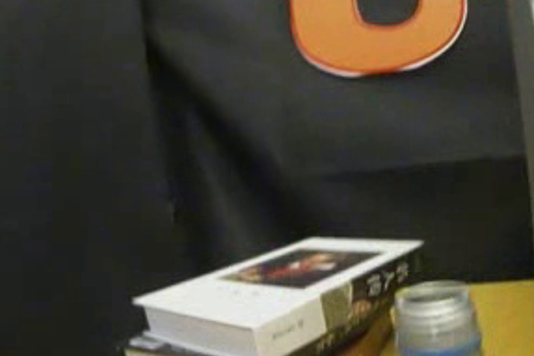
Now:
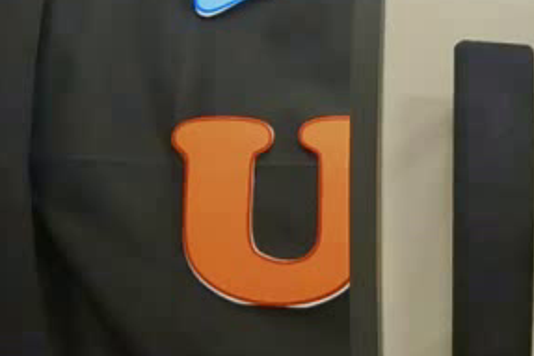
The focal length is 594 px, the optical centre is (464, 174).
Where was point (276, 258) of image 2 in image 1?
[383, 25]
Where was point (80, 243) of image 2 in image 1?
[191, 54]
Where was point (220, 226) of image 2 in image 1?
[326, 8]
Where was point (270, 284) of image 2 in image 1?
[380, 51]
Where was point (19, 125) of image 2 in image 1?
out of view
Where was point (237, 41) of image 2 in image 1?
out of view
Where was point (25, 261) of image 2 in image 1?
[137, 81]
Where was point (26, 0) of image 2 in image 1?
out of view
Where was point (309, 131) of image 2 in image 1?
out of view
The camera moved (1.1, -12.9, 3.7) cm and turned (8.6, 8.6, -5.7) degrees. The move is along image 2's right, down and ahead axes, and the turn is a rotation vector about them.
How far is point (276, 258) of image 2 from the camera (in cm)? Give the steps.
Same point in image 1: (383, 25)
Lens distortion: too large to triangulate
Depth ≈ 37.9 cm
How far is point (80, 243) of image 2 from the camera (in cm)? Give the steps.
Same point in image 1: (191, 54)
Lens distortion: too large to triangulate
Depth ≈ 37.6 cm
